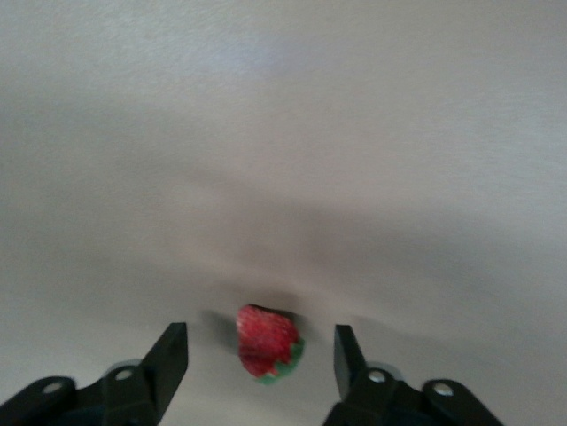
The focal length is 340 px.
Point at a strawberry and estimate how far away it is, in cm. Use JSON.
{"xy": [270, 343], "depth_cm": 15.7}
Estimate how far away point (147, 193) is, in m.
0.16
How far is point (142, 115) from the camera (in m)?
0.15
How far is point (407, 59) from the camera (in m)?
0.15
